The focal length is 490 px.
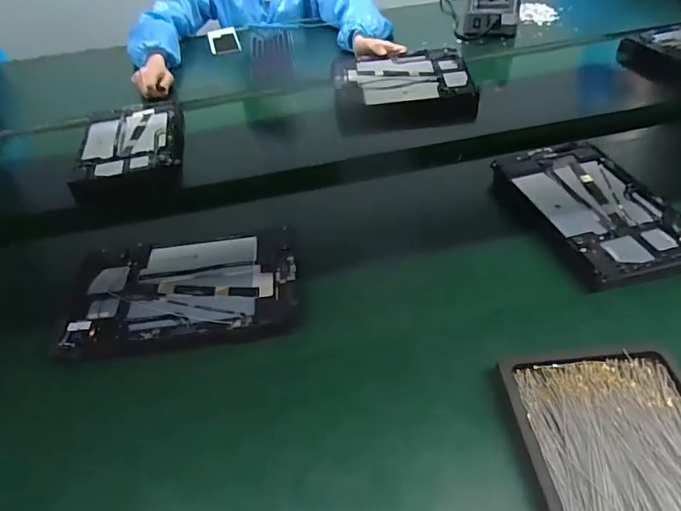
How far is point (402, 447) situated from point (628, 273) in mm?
305

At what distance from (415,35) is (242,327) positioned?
93.0 centimetres

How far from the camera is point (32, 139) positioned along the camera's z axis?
1.14 m

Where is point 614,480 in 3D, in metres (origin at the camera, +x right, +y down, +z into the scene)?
(0.199, 0.163, 0.355)

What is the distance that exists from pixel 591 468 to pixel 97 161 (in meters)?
0.74

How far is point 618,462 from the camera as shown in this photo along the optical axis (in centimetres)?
36.3

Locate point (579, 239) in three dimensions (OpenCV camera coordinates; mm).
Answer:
(272, -18, 556)

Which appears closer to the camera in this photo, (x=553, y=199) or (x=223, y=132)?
(x=553, y=199)

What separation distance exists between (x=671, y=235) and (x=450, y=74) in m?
0.47

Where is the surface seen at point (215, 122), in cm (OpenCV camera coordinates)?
(-40.1, -42.5, 156.6)

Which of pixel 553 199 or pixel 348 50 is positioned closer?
pixel 553 199

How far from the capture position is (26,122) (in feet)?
3.88

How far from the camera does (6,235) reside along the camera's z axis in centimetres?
124.2

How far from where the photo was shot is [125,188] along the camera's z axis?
0.75 m

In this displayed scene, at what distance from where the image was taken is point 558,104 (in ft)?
5.97

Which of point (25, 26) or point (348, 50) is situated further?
point (25, 26)

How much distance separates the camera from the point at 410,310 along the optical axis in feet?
1.76

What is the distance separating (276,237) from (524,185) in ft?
1.07

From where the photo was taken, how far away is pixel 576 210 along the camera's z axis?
59.6cm

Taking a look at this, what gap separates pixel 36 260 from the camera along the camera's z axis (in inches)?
52.79

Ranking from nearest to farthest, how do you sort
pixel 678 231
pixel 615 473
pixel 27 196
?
pixel 615 473 < pixel 678 231 < pixel 27 196

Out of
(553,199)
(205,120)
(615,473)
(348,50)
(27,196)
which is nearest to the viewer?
(615,473)

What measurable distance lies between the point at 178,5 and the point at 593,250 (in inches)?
42.06
